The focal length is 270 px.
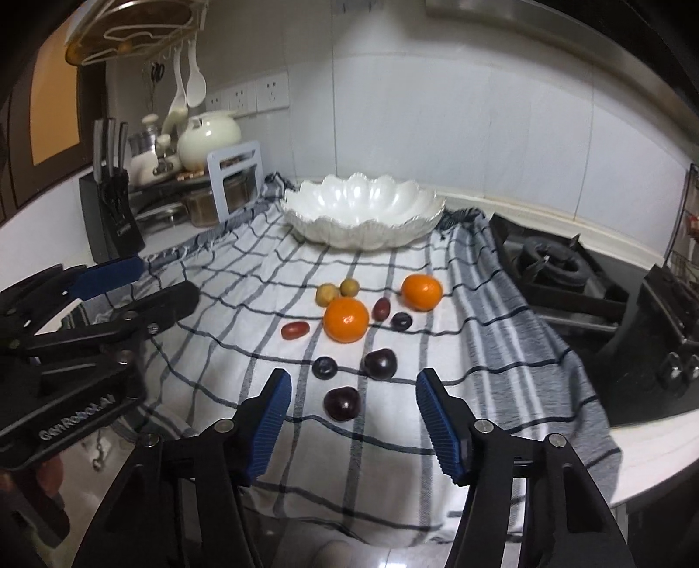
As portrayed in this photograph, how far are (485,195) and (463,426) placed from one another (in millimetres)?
580

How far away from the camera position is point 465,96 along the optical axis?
0.39m

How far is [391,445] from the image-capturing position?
7.01 inches

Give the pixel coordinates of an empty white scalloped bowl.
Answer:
(363, 214)

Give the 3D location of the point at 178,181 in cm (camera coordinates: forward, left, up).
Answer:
(44.3, 37.4, 25.2)

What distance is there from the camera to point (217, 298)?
323 millimetres

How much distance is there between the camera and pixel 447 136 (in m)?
0.46

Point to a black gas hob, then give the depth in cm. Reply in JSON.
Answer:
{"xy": [568, 271], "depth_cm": 29.9}

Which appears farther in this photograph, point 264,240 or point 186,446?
point 264,240

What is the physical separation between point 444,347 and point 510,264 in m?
0.14

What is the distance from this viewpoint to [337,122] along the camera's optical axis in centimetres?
49.5

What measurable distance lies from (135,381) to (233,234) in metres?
0.45

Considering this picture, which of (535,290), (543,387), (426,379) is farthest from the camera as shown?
(535,290)

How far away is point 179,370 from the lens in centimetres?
22.7

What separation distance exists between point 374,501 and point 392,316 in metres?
0.19

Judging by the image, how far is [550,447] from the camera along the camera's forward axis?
0.187ft

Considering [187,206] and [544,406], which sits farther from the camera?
[187,206]

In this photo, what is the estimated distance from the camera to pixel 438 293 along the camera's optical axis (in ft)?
0.92

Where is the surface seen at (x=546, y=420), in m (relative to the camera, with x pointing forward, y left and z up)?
(0.167, -0.163, -0.101)
